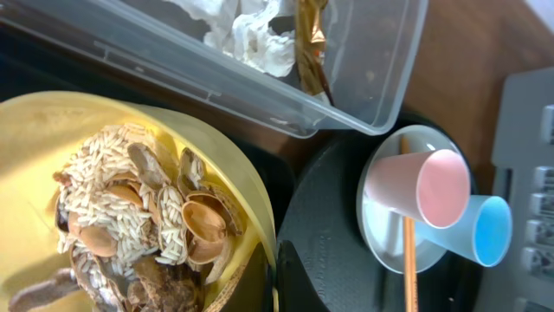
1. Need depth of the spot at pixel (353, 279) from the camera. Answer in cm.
Close to 33.6 cm.
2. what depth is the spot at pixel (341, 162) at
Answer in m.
About 0.325 m.
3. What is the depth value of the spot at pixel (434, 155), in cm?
Close to 26.4 cm.
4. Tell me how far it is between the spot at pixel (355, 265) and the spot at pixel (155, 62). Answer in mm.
Roughly 304 mm.
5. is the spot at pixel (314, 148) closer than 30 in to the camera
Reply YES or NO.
YES
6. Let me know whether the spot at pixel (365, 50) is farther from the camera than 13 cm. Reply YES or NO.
YES
